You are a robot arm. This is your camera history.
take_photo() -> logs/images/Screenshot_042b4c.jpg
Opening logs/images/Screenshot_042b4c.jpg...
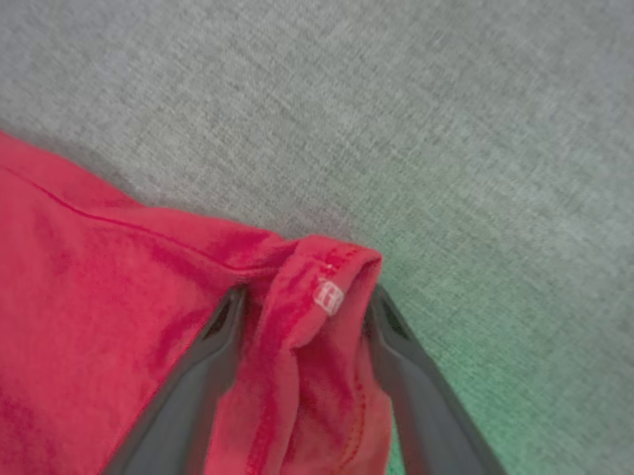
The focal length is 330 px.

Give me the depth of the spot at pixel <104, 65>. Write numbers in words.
ten centimetres
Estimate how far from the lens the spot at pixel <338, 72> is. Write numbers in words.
ten centimetres
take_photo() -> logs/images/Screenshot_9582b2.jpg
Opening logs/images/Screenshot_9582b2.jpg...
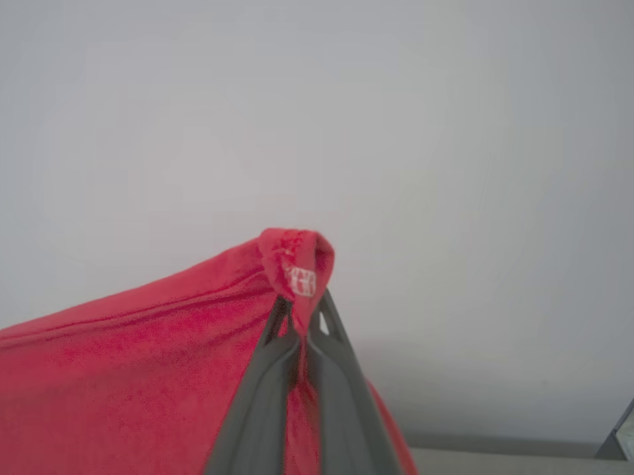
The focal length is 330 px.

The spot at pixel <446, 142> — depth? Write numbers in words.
twenty-six centimetres
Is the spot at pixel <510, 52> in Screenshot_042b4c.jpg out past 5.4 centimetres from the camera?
yep
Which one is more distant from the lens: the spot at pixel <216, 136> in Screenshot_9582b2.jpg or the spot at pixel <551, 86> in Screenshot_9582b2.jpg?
the spot at pixel <216, 136> in Screenshot_9582b2.jpg
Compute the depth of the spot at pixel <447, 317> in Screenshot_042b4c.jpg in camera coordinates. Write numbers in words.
ten centimetres
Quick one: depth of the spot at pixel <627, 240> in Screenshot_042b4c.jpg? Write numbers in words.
ten centimetres
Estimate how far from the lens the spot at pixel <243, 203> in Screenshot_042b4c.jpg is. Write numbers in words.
ten centimetres
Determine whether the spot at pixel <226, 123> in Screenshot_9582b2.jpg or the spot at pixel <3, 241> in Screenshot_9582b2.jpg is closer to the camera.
the spot at pixel <226, 123> in Screenshot_9582b2.jpg
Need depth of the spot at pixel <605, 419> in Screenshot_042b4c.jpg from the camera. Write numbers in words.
ten centimetres
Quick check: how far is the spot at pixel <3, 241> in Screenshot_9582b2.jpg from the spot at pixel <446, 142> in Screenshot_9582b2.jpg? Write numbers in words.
fifty-one centimetres
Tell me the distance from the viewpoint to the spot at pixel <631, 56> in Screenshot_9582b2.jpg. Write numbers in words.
twenty-two centimetres
